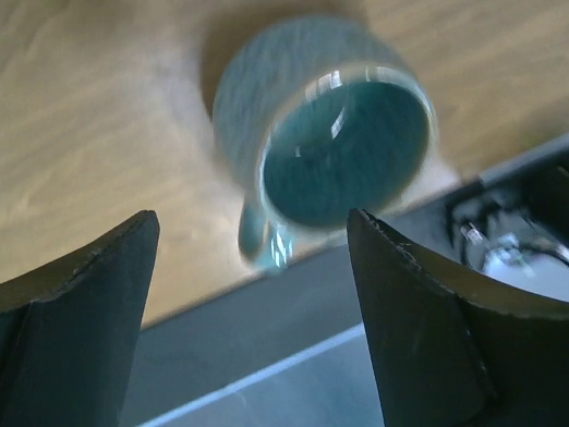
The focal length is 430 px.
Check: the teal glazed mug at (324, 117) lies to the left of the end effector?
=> no
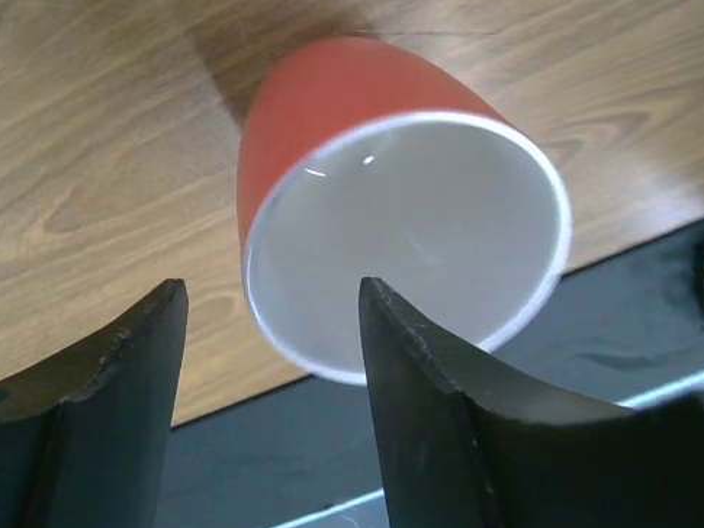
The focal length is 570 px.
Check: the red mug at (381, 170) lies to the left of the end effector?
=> no
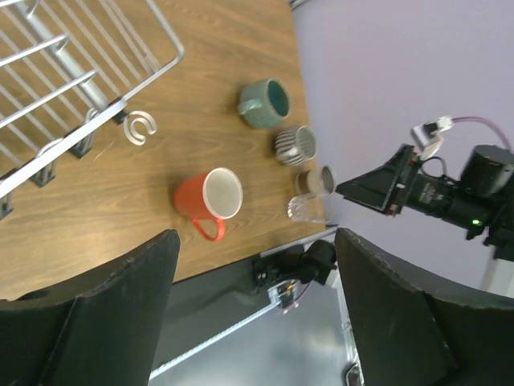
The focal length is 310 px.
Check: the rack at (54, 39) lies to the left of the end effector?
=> yes
